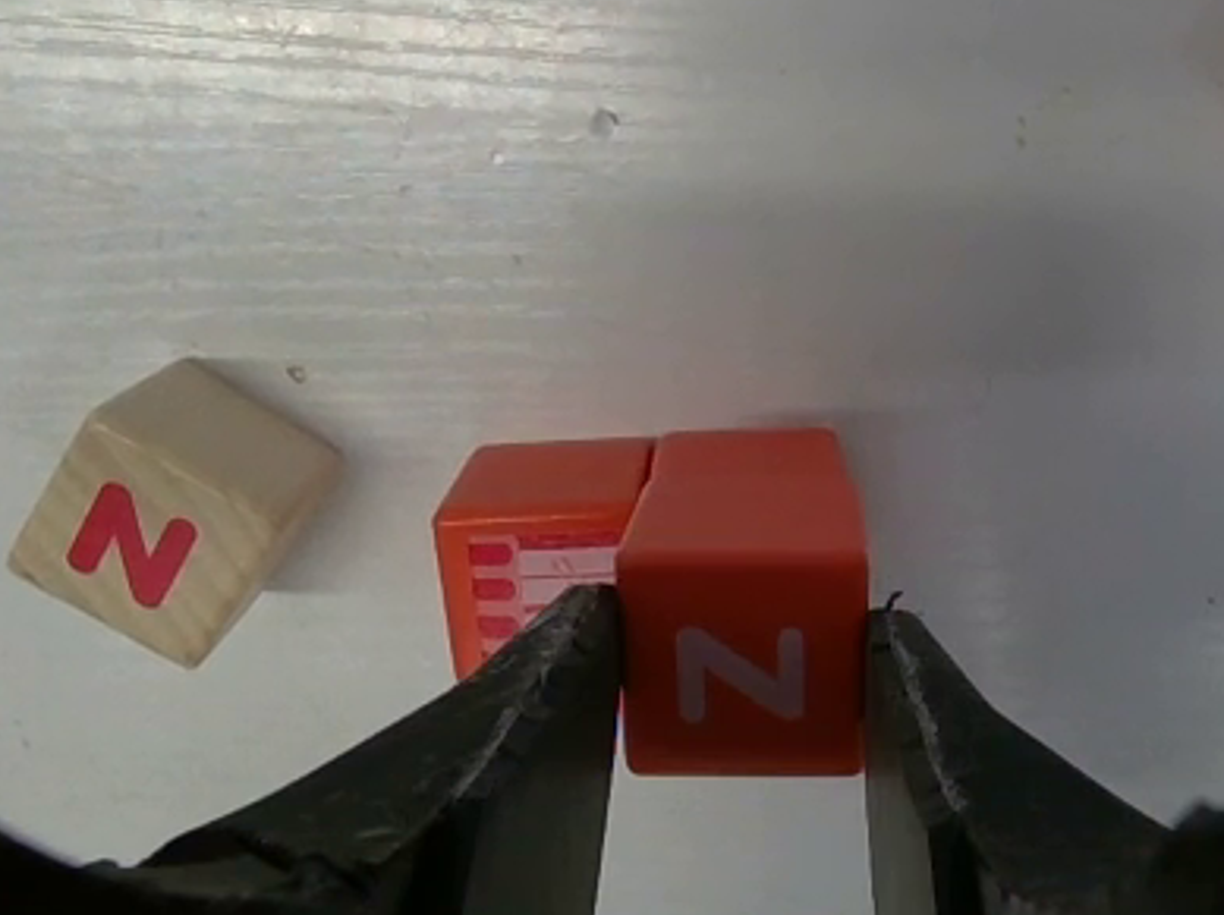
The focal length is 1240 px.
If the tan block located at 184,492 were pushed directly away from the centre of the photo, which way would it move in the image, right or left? left
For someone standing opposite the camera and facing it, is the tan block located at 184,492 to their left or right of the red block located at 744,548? right
